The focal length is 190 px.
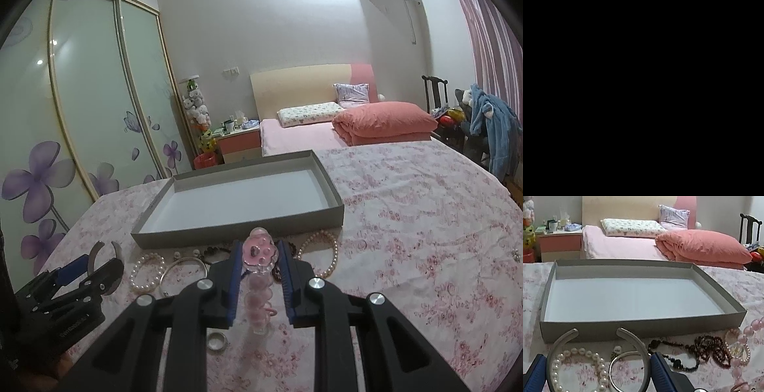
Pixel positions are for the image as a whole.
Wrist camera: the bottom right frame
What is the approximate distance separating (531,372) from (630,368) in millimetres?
148

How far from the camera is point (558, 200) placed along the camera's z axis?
1.881 metres

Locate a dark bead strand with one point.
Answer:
[700, 351]

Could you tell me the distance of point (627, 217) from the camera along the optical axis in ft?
7.158

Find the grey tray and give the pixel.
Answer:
(637, 324)

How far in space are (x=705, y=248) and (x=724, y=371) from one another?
1217mm

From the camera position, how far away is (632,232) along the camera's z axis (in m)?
1.870

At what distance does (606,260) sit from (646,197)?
6.745 feet

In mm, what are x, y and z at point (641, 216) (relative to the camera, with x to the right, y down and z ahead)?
(11, -934, 2225)

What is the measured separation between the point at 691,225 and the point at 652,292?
92.31 inches

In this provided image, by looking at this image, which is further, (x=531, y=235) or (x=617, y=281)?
(x=531, y=235)

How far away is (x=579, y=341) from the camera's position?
9.03 inches

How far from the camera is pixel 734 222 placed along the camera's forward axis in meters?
2.787

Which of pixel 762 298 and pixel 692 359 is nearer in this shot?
pixel 692 359

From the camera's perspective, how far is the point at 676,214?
7.384ft

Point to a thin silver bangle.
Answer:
(621, 387)

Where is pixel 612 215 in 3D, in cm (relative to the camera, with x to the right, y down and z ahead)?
(-31.9, -91.2, 212.1)

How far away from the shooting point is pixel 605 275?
0.399 metres

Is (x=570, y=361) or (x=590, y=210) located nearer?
(x=570, y=361)

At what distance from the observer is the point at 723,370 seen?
0.231m

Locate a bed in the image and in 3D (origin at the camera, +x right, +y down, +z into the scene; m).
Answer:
[631, 245], at (-0.096, -0.420, 1.653)
